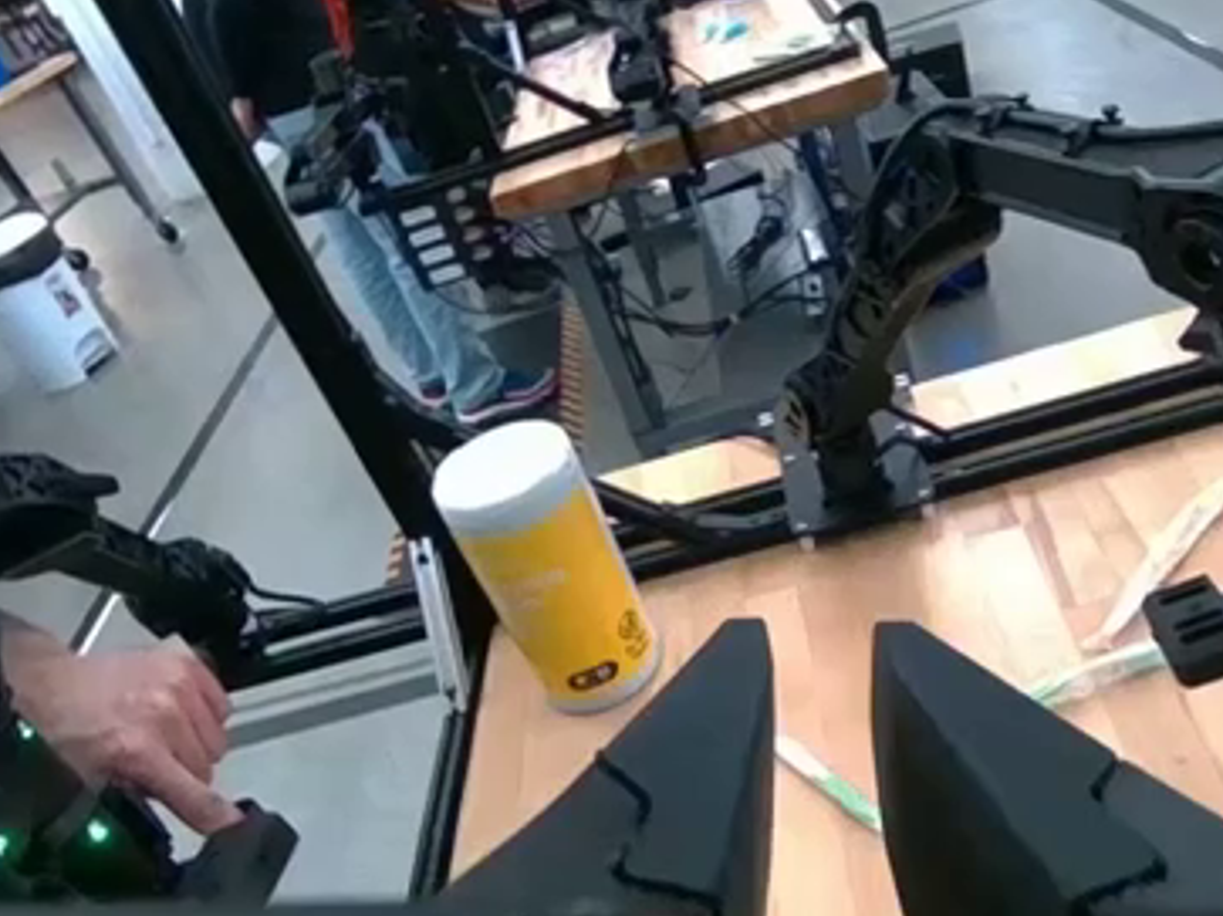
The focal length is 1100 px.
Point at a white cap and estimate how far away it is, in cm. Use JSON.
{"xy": [511, 474], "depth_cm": 77.8}
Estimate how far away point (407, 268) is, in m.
2.66
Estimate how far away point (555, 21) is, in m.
3.09
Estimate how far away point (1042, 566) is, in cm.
85.0
